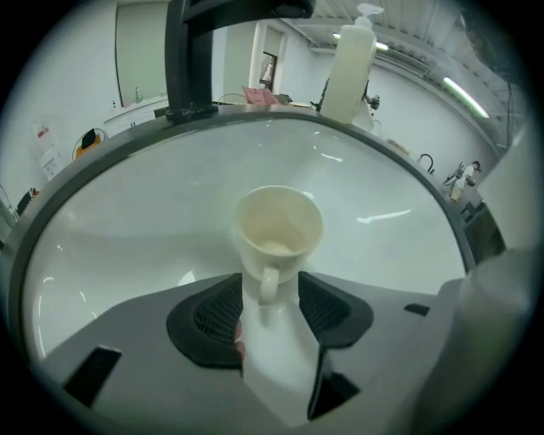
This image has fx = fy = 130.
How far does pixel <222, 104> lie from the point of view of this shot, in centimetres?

145.9

